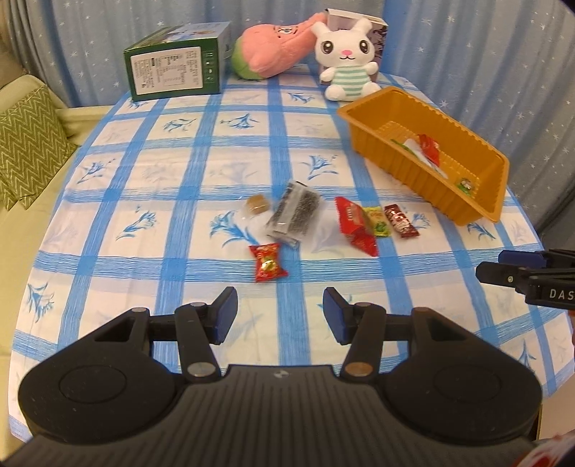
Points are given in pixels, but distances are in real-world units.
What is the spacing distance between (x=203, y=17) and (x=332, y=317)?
91.5cm

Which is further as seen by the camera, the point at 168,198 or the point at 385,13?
the point at 385,13

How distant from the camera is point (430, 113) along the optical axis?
413 millimetres

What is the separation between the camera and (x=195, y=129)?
0.405 m

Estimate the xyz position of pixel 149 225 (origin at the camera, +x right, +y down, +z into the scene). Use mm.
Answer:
(-164, -9, 290)

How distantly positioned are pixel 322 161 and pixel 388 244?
157 millimetres

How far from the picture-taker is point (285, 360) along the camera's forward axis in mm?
219

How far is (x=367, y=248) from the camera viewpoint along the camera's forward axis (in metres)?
0.291

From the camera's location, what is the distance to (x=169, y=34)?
43.8 cm

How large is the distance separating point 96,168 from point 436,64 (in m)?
0.921

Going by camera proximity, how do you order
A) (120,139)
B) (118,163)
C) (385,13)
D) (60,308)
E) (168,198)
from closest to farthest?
(60,308) < (168,198) < (118,163) < (120,139) < (385,13)

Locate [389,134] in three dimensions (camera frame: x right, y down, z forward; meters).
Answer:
(0.187, -0.178, 0.440)

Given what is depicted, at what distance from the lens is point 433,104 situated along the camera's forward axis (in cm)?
57.5

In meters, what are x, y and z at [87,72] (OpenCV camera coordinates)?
(-0.879, -0.706, 0.770)

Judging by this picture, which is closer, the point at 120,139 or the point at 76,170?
the point at 76,170

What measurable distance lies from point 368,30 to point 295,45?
164 millimetres

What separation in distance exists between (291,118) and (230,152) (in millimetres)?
140

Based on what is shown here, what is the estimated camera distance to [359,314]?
0.097 meters

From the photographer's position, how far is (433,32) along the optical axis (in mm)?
549

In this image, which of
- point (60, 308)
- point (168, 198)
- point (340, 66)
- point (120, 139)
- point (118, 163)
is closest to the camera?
point (60, 308)

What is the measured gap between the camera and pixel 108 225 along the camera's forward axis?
0.283 meters

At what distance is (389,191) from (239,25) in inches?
27.89

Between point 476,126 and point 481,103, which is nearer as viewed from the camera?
point 481,103
